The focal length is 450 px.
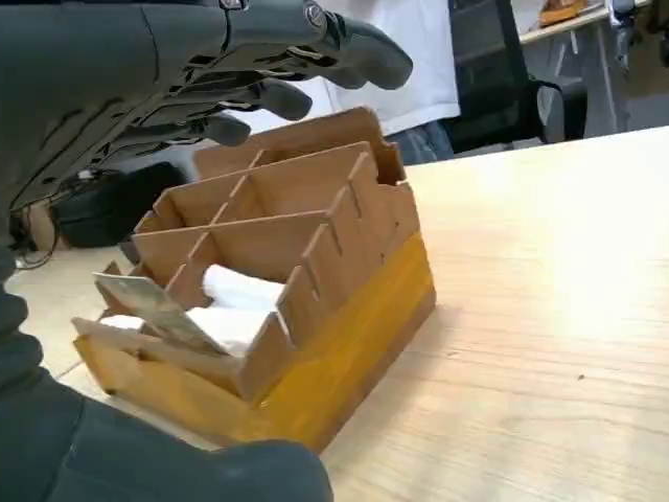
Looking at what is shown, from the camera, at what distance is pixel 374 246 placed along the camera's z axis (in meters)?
0.257

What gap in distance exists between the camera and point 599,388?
0.207 metres

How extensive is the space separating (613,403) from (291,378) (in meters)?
0.143

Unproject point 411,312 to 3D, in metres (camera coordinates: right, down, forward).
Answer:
(0.049, 0.039, 0.288)

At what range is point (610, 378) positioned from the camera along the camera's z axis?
21.0 centimetres

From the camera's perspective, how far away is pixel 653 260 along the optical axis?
0.912 ft

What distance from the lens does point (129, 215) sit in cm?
96.5

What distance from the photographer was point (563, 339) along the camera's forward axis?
24.4 centimetres

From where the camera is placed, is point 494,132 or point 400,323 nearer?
point 400,323

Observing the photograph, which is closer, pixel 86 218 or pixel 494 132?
pixel 86 218

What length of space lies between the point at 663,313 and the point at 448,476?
14.5 cm

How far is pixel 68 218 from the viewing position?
39.29 inches

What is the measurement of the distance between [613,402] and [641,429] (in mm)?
17

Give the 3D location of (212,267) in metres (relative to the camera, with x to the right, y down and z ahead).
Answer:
(-0.080, 0.011, 0.292)

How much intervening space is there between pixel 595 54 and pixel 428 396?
9.210 ft

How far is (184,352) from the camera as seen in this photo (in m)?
0.223

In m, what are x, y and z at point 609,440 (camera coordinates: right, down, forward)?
(0.111, 0.077, 0.182)

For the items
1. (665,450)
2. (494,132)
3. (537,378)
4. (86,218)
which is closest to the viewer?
(665,450)

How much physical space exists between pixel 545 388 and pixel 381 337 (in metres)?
0.088

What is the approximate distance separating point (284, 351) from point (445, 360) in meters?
0.104

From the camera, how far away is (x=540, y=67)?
8.397ft

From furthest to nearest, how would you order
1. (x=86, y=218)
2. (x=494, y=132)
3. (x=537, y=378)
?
(x=494, y=132), (x=86, y=218), (x=537, y=378)

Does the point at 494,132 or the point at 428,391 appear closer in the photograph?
the point at 428,391
